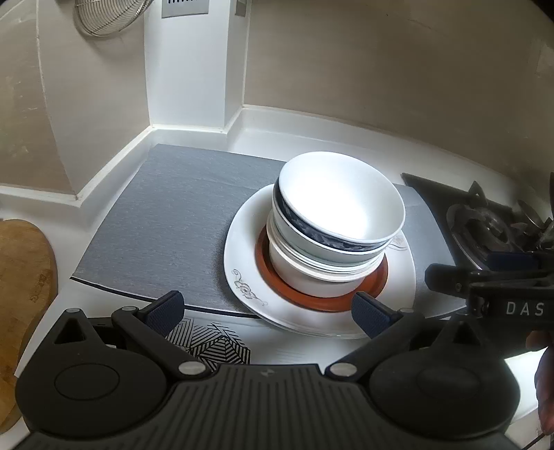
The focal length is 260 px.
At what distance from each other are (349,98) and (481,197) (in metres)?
0.347

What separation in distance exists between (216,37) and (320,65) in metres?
0.230

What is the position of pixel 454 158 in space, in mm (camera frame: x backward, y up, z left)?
(-502, 187, -458)

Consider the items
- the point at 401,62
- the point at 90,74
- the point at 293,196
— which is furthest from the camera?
the point at 401,62

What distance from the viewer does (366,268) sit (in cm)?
21.0

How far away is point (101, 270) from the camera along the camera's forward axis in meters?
0.250

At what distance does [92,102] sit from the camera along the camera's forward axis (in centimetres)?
25.2

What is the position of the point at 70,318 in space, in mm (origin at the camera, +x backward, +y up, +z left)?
(-73, -33, 78)

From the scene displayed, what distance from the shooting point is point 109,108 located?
0.290 m

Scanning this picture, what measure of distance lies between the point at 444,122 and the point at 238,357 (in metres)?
0.628

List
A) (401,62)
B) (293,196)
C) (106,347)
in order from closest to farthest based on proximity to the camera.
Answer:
1. (106,347)
2. (293,196)
3. (401,62)

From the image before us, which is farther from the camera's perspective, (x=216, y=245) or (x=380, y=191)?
(x=216, y=245)

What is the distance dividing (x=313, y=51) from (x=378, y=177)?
1.173 feet

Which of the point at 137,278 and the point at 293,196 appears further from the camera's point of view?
the point at 137,278

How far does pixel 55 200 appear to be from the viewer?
26.0cm

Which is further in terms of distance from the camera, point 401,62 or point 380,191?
point 401,62

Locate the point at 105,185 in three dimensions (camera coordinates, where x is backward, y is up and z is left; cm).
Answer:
(-31.1, 6.9, 24.0)

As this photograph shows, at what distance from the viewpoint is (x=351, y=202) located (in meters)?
0.239

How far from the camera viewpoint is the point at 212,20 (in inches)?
11.05

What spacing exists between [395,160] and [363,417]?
0.588 meters

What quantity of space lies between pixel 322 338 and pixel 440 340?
179 mm

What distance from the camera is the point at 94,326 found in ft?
0.258

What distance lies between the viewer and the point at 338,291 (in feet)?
0.730
